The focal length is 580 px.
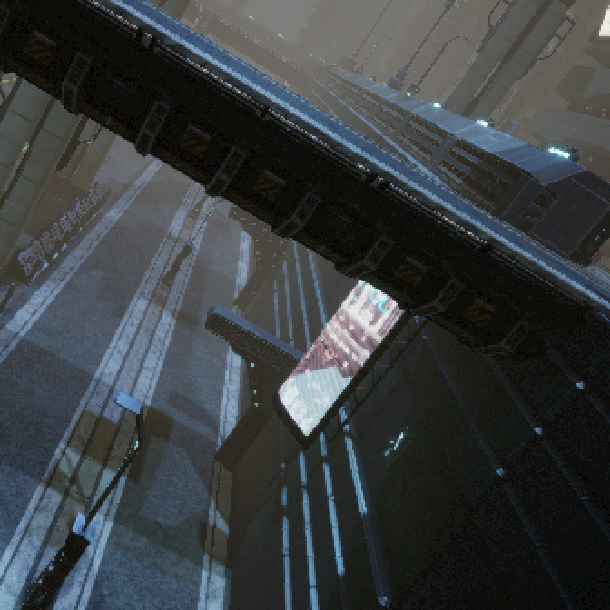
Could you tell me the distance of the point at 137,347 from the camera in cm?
2317

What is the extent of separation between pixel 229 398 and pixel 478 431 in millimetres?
14851

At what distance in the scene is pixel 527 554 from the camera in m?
9.03

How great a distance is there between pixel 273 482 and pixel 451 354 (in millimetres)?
7500

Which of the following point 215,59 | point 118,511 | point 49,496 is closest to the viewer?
point 215,59

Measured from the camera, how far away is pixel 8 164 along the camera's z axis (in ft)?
58.5

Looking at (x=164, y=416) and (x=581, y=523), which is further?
(x=164, y=416)

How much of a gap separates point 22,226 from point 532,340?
16319mm

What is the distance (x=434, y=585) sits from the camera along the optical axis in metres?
10.6

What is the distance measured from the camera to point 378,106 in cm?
3033

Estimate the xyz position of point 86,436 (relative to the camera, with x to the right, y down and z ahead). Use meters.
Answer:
(-6.78, 3.94, 18.02)

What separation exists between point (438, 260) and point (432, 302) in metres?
0.83

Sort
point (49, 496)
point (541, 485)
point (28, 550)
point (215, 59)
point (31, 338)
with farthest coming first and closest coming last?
point (31, 338) > point (49, 496) > point (28, 550) > point (541, 485) > point (215, 59)

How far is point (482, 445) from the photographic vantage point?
35.3 feet

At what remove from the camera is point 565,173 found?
14.2 m

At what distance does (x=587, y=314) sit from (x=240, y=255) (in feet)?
99.5

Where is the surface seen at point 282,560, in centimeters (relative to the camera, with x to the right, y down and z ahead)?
(-67, 583, 1495)

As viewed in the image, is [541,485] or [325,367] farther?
[325,367]

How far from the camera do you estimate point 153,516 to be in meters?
17.4

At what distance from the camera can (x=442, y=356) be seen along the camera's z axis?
43.7 feet

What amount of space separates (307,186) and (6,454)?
473 inches

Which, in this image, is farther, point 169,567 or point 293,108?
point 169,567

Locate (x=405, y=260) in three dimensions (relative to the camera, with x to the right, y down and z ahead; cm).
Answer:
(155, -77, 952)
